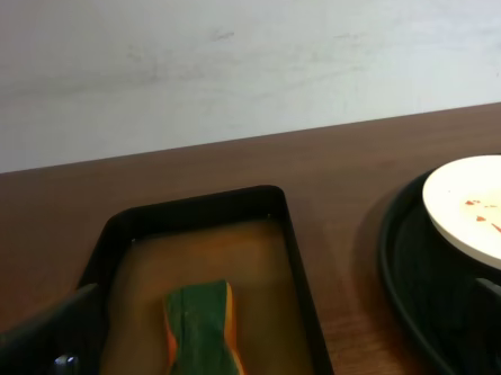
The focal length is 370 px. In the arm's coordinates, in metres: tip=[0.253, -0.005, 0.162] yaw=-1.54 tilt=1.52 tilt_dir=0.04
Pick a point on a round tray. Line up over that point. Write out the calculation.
Round tray: at (429, 274)
Spot straight below the gripper: below the image
Error right in the image ≈ 0.104 m
Error up in the image ≈ 0.169 m
Image right, in the arm's axes = (cos(yaw), sin(yaw)) = (cos(-1.54), sin(-1.54)) = (0.031, -1.000)
Image up, in the arm's axes = (-sin(yaw), cos(yaw)) = (1.000, 0.031)
Move = error right × image right + error up × image up = 0.104 × (0.031, -1.000) + 0.169 × (1.000, 0.031) = (0.172, -0.099) m
Target = tip + move = (0.253, -0.005) + (0.172, -0.099) = (0.425, -0.104) m
Length of the move = √(0.172² + (-0.099)²) = 0.198 m
Lined up before the move (within 0.02 m)? 0.198 ≥ 0.02, so no
